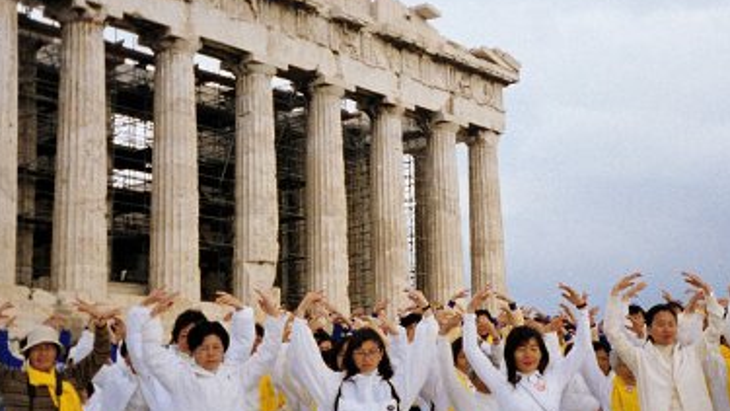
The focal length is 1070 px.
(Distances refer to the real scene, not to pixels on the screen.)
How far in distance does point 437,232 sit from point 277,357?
27.0 meters

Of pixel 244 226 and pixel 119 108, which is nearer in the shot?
pixel 244 226

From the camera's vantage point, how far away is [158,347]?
7206mm

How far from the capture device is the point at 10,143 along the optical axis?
23.6 metres

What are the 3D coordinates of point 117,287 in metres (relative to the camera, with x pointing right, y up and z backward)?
(-6.44, -2.14, -28.67)

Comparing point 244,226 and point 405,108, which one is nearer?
point 244,226

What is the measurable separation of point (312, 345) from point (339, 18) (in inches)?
962

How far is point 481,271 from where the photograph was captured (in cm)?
3536

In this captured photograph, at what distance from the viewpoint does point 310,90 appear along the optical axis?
30583 mm

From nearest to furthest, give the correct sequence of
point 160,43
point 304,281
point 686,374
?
point 686,374 → point 160,43 → point 304,281

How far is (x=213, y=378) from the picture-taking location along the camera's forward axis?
705cm

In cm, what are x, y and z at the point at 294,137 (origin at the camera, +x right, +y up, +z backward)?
(-232, 229, -3617)

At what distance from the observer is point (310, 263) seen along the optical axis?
1173 inches

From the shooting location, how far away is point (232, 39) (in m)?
28.2

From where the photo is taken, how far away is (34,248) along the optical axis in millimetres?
31365

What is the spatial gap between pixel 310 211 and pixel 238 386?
2320 cm

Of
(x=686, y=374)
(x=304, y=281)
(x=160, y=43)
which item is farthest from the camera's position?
(x=304, y=281)

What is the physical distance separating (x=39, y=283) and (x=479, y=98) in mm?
15150

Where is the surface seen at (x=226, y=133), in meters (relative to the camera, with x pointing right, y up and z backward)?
(-4.37, 2.30, -34.49)

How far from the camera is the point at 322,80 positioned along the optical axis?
30.3m

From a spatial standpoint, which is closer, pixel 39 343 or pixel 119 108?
pixel 39 343

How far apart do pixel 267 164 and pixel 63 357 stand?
19.7 m

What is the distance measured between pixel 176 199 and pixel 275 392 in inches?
644
